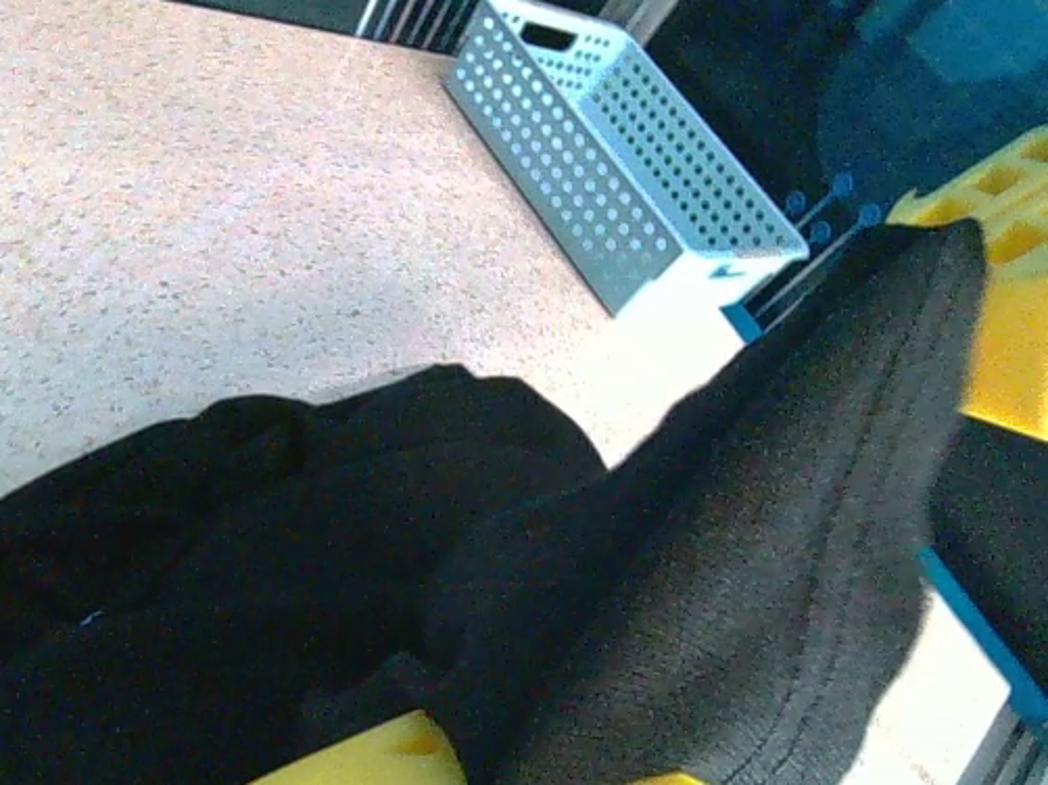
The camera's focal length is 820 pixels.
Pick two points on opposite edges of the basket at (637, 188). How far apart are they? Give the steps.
Actual size ~ 32.3 cm
Edge pixels: (478, 4), (731, 304)
Size in pixels = sqrt((731 - 478)**2 + (304 - 4)**2) = 392 px
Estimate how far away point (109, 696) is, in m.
0.233
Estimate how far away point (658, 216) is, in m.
0.570
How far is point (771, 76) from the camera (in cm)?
72.6
